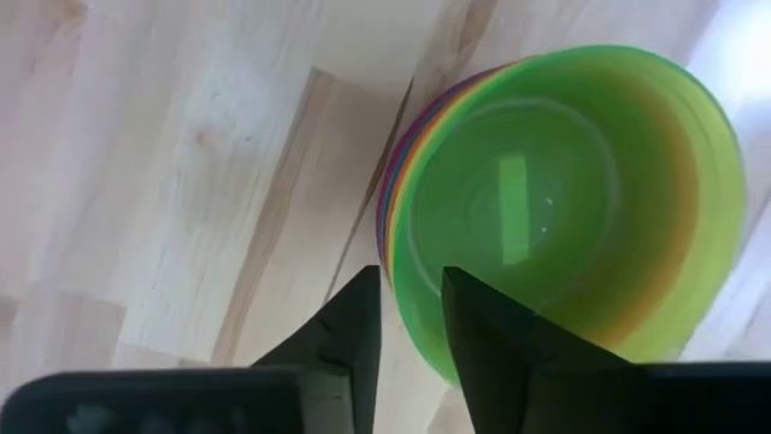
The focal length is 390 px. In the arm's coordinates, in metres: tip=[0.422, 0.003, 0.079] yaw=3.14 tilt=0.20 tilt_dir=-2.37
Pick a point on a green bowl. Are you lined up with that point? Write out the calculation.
Green bowl: pixel (566, 205)
Where the gripper would land: (381, 217)
Offset right in the image: about 0.078 m
Offset up in the image: about 0.009 m
Image right, in the arm's axes = (cos(yaw), sin(yaw)) = (cos(3.14), sin(3.14)) = (-1.000, 0.002)
Image up, in the arm's axes = (-sin(yaw), cos(yaw)) = (-0.002, -1.000)
Move = offset right * image right + offset up * image up = 0.078 * (-1.000, 0.002) + 0.009 * (-0.002, -1.000) = (-0.078, -0.009) m
New position = tip + move = (0.422, 0.003) + (-0.078, -0.009) = (0.344, -0.006) m
Length of the move = sqrt((-0.078)^2 + (-0.009)^2) = 0.079 m
Lined up (within 0.02 m)? 0.079 >= 0.02, so no
